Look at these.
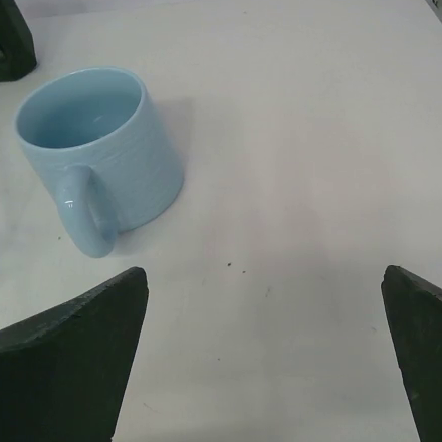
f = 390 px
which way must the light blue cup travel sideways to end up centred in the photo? Right.
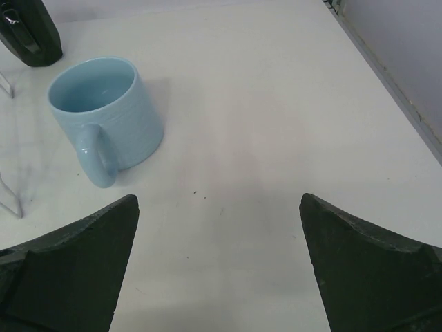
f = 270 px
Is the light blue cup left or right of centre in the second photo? Left.
